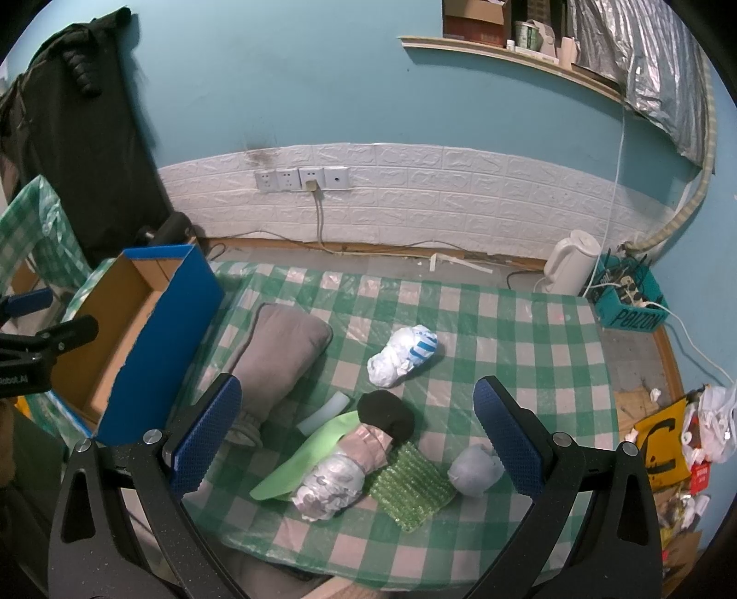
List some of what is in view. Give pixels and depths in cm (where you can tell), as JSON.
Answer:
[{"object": "black sock", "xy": [385, 413], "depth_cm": 27.0}, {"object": "green foam sheet", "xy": [304, 459], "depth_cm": 26.6}, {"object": "white kettle", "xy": [571, 267], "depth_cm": 69.3}, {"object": "small grey ball", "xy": [475, 468], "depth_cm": 22.1}, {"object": "green-and-white checked cloth", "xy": [507, 350], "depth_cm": 35.2}, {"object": "open cardboard box", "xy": [138, 332]}]

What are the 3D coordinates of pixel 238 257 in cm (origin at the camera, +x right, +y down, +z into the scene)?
(-48.9, -17.3, 110.4)

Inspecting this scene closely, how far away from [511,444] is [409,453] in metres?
0.240

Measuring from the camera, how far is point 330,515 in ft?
0.710

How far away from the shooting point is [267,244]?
3.666 feet

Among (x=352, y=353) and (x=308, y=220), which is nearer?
(x=352, y=353)

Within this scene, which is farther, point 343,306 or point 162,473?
point 343,306

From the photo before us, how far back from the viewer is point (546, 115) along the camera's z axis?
53.3 cm

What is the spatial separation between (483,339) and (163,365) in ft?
1.432

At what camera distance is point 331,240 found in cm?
105.8

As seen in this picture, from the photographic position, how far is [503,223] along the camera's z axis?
0.843 meters

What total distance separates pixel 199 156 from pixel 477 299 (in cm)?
103.4

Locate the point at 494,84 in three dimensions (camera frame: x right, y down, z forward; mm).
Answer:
(362, -562, 520)

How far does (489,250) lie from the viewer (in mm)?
941

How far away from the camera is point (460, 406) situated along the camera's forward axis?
317 mm

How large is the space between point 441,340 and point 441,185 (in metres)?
0.606

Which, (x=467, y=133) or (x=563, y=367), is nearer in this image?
(x=563, y=367)

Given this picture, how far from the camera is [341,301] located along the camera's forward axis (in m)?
0.417
